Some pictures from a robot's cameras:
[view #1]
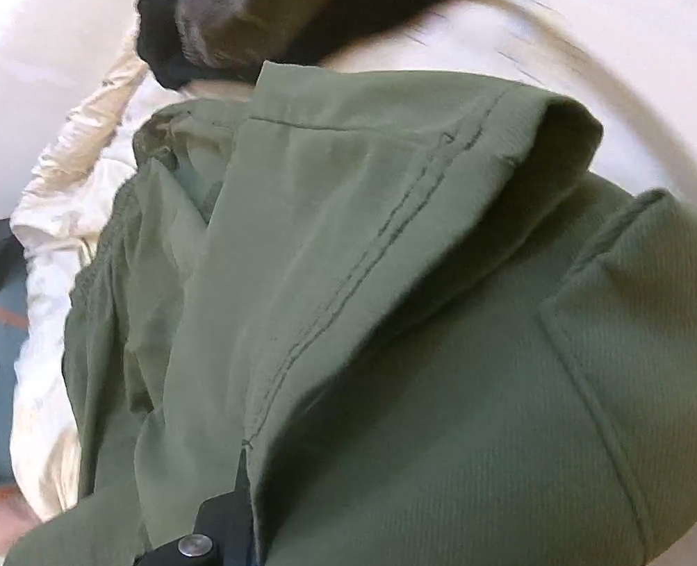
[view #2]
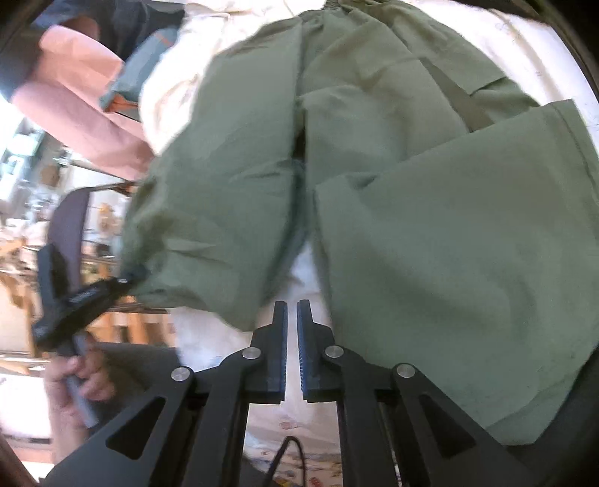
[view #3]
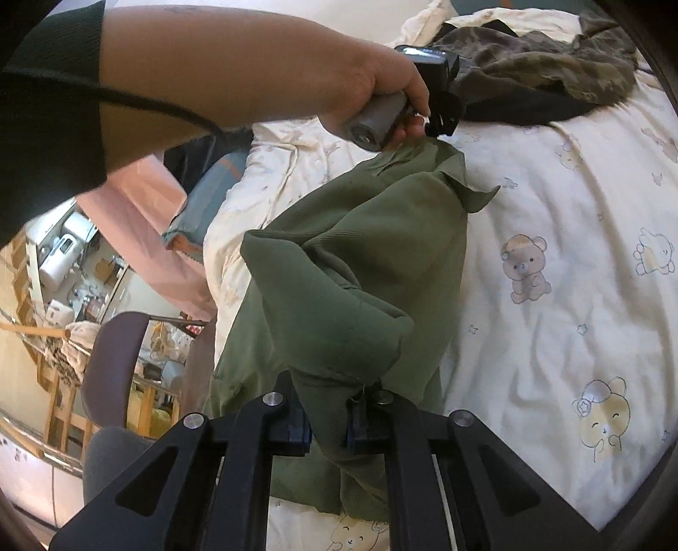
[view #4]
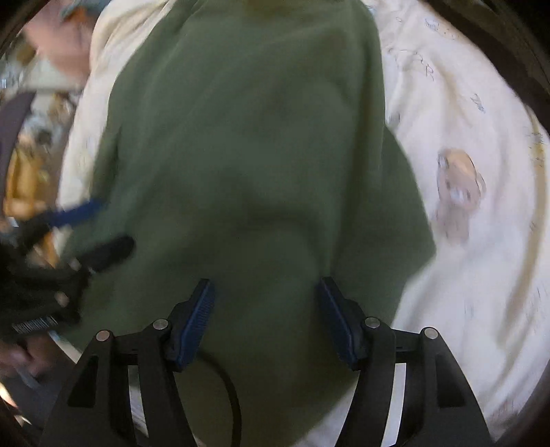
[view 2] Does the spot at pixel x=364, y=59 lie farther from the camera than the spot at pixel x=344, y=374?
yes
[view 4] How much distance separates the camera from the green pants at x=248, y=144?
Depth: 10.8 centimeters.
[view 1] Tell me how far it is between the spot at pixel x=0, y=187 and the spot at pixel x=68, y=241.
Around 84.3 centimeters.
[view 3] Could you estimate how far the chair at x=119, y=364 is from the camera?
The camera is 58.4 centimeters from the chair at x=119, y=364.
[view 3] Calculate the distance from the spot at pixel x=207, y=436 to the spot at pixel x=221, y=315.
Just about 47.1 centimeters.
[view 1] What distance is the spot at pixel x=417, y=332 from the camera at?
The depth is 8.1 centimeters.
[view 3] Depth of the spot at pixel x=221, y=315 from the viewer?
It's roughly 49.8 centimeters from the lens.
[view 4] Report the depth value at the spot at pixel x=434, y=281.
I'd estimate 9.7 centimeters.
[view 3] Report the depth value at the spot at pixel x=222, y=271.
About 56.9 centimeters.
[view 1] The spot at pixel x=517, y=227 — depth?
Approximately 8.1 centimeters.
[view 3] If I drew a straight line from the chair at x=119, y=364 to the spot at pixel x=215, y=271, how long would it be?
Looks like 47.7 centimeters.
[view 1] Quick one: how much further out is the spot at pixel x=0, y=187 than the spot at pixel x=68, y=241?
By about 41.8 centimeters.
